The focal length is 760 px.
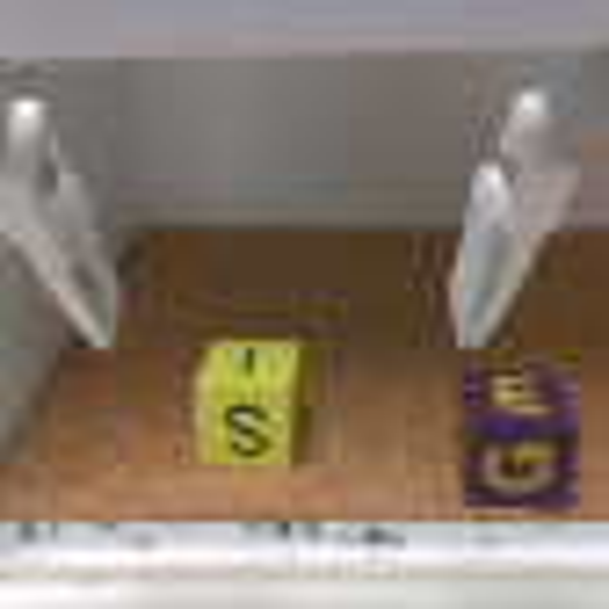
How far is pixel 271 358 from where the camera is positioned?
0.28 m

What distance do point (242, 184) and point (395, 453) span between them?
28.8 centimetres

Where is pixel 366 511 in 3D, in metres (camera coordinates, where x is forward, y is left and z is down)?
(0.256, -0.018, 0.069)

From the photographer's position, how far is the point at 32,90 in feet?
1.11

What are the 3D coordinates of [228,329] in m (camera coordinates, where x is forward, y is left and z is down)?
(0.380, 0.041, 0.012)

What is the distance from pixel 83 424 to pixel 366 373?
4.79 inches

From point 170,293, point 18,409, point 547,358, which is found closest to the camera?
point 18,409

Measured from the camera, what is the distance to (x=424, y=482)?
27.0cm

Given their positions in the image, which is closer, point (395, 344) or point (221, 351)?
point (221, 351)

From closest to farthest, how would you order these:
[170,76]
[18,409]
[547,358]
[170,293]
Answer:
[18,409] < [547,358] < [170,293] < [170,76]

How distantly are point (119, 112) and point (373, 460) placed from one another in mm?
294

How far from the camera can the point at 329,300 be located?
0.41m

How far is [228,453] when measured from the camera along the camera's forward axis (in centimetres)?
27.5

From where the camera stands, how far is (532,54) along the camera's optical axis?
1.630ft

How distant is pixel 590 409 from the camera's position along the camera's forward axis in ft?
1.03

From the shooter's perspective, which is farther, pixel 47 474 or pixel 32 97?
pixel 32 97

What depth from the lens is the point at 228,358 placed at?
0.28m

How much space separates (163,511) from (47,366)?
0.373 feet

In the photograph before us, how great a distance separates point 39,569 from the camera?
0.25m

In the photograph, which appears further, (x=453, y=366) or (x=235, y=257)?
(x=235, y=257)

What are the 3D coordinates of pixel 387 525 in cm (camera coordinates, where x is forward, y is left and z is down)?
(25.5, -2.6, 7.4)

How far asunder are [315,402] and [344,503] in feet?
0.21

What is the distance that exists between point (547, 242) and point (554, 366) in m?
0.17
